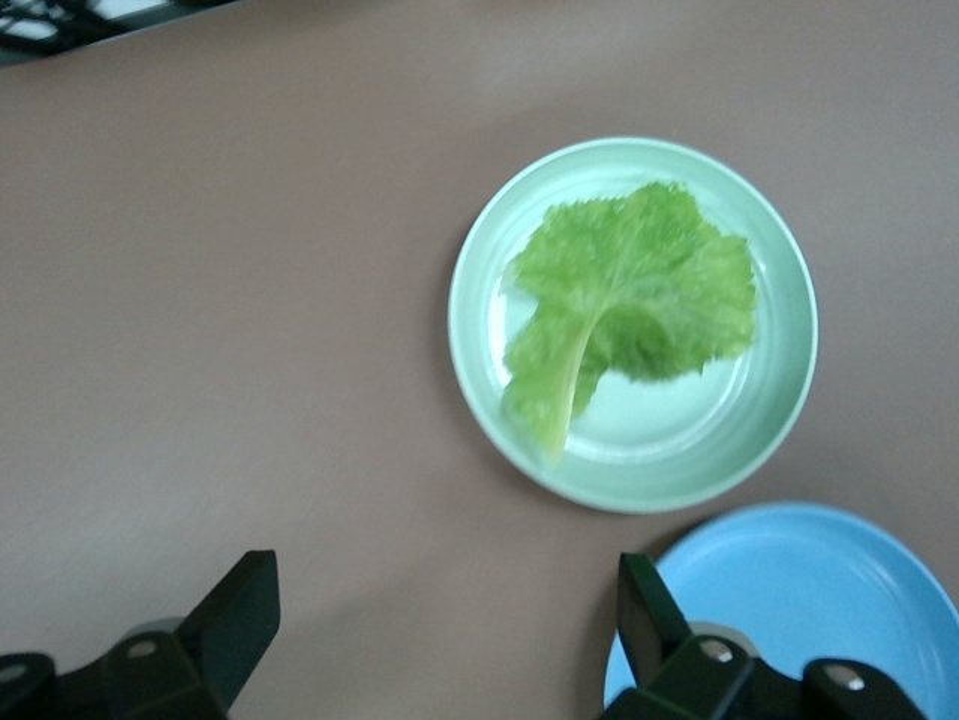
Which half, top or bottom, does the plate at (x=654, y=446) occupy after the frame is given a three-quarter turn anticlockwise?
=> Bottom.
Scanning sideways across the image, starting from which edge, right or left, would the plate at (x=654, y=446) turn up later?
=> Left.
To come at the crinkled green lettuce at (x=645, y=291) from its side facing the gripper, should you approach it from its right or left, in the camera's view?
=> Left.
